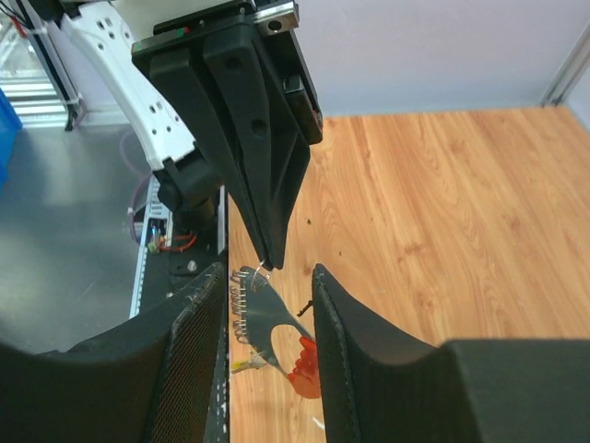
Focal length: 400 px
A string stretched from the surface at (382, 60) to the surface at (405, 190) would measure 11 in.
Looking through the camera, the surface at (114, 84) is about 18 in away.
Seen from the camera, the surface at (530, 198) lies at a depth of 27 in.
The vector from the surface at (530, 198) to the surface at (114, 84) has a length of 26 in.
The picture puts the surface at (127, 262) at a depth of 23 in.
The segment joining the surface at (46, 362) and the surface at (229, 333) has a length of 20 in.
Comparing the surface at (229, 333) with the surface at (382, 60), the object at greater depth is the surface at (382, 60).
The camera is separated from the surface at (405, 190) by 27 in.
